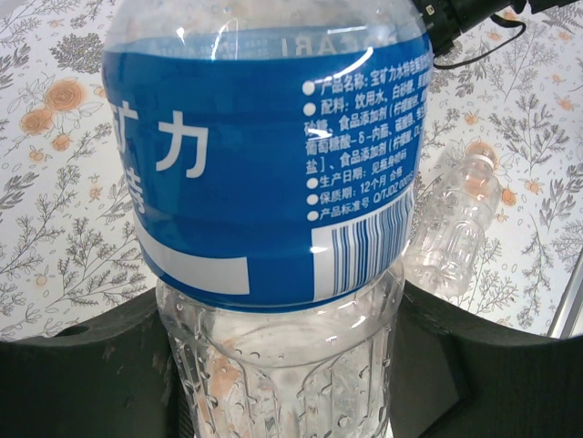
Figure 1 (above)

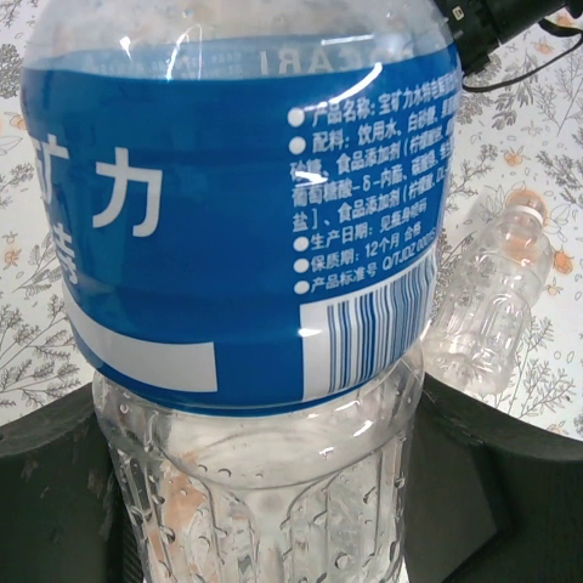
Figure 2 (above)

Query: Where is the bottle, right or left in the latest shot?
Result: right
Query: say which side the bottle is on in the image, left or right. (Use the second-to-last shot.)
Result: right
